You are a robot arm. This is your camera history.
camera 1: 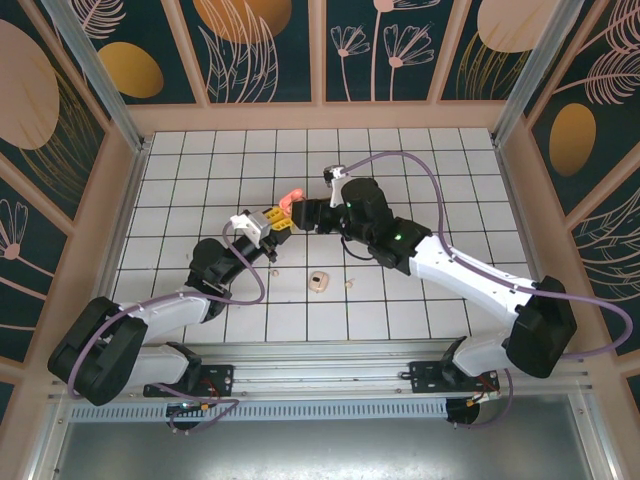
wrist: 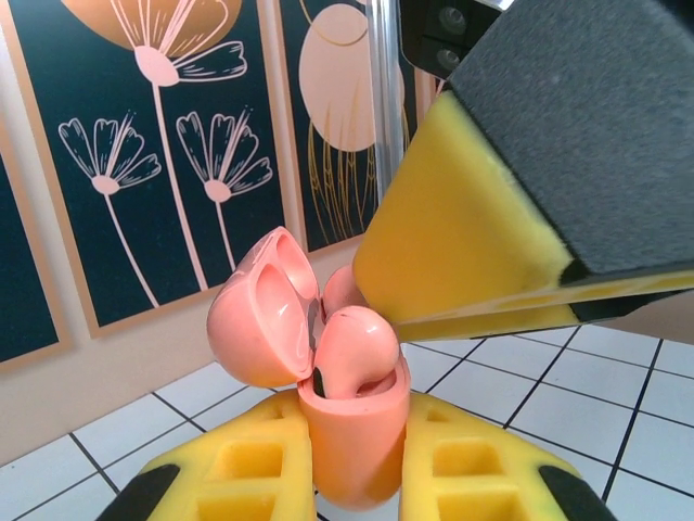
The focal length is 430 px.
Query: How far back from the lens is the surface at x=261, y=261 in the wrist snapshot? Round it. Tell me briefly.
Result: 9cm, roughly.
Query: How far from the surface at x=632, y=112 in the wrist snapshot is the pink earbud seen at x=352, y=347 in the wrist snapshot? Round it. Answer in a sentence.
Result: They're about 5cm apart.
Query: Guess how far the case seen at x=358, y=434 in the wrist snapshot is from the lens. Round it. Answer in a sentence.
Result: I'd say 7cm.
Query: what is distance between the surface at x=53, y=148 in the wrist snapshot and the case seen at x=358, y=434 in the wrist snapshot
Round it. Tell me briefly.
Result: Close to 53cm.
